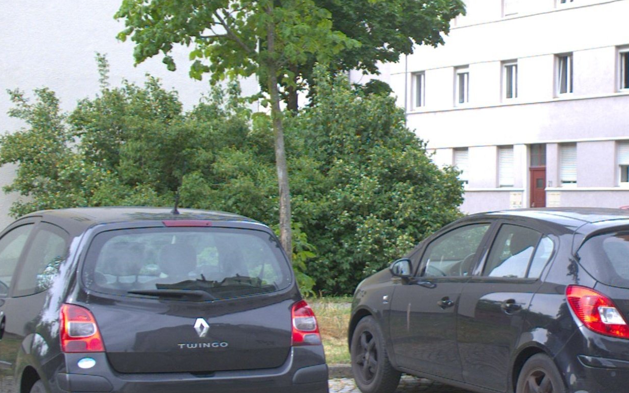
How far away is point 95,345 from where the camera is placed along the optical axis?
9.08m

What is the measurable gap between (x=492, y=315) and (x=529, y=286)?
316 mm

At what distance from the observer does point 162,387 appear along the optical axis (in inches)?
360

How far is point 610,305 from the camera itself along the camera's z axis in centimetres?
1053

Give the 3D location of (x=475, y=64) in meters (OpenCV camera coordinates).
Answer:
(5.99, -4.88, 64.79)

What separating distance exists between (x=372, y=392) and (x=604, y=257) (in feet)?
10.0

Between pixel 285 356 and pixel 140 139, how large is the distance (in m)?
14.9

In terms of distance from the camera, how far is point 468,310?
1186 centimetres

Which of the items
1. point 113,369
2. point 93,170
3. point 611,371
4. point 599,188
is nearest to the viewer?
point 113,369

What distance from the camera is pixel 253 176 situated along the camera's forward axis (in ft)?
75.2

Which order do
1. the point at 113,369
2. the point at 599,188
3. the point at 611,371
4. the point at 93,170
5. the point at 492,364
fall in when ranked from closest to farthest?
1. the point at 113,369
2. the point at 611,371
3. the point at 492,364
4. the point at 93,170
5. the point at 599,188

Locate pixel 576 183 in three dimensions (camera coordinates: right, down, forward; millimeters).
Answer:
(8829, -428, 58626)

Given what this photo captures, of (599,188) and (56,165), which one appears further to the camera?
(599,188)

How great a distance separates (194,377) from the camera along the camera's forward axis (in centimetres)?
913

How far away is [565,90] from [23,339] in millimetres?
51111

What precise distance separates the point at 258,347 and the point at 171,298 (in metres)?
0.54

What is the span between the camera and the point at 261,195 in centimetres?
2268

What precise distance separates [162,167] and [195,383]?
14.5 meters

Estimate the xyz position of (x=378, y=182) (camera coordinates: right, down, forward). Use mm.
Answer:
(878, -198, 24021)

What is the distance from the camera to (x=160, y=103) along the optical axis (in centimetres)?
2452

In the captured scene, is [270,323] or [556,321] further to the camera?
[556,321]

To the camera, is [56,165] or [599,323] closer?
[599,323]

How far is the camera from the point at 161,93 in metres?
23.1
